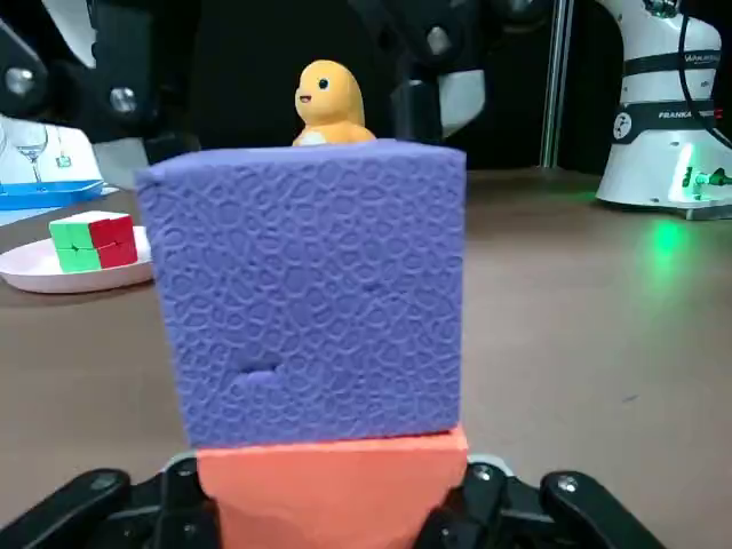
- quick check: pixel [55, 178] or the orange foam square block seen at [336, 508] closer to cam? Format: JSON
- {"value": "orange foam square block seen at [336, 508]"}
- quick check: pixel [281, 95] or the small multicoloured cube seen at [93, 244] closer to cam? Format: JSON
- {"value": "small multicoloured cube seen at [93, 244]"}
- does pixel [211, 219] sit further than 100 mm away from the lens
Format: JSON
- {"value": false}
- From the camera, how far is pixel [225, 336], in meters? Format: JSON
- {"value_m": 0.084}
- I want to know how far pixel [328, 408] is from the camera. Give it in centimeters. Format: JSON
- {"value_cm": 9.1}
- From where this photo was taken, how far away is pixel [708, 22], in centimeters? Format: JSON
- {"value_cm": 58.5}
